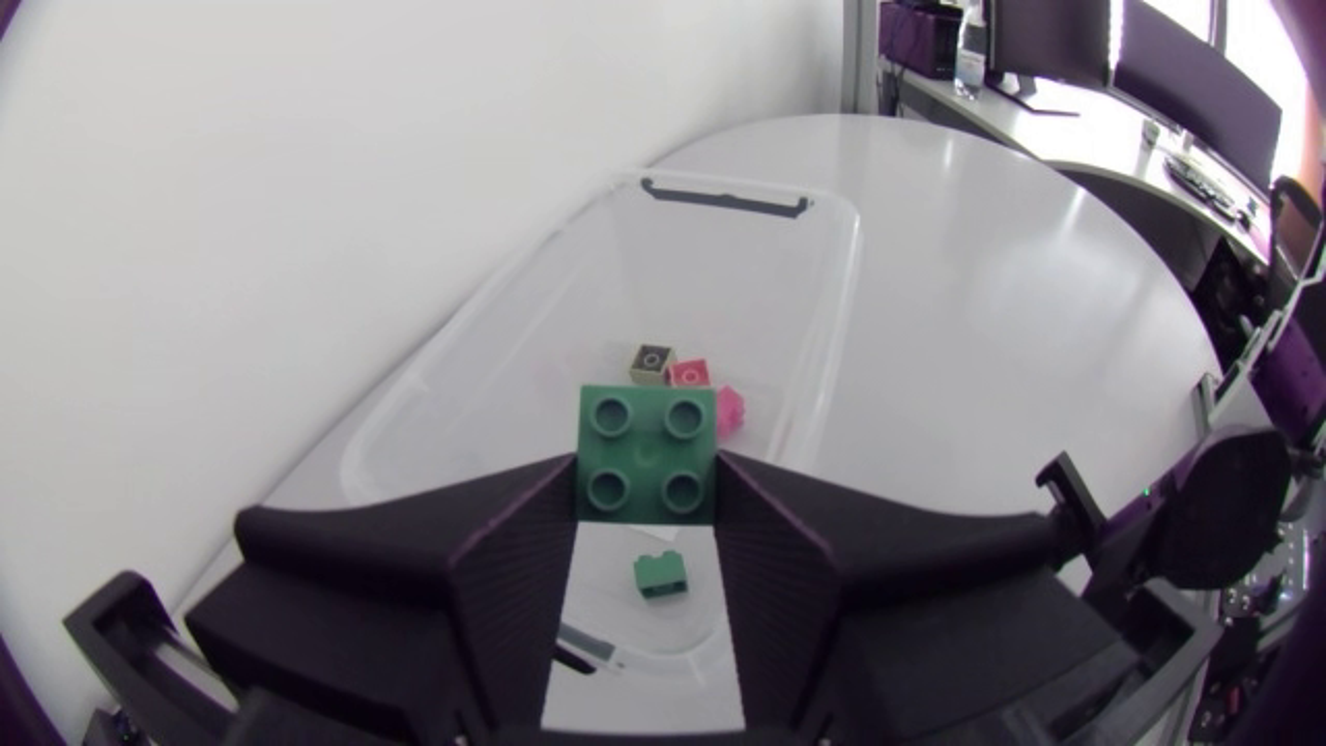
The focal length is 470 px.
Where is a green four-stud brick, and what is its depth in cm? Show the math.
Pixel: (647, 448)
Opposite edges: (646, 386), (646, 523)
Apparent size = 523 - 386 = 137 px
Physical size ~ 3.0 cm
Distance = focal length * physical size / apparent size = 470 * 3.0 / 137 = 10.3 cm
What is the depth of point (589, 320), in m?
0.339
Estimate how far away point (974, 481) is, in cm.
29.5
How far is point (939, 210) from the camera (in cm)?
54.9
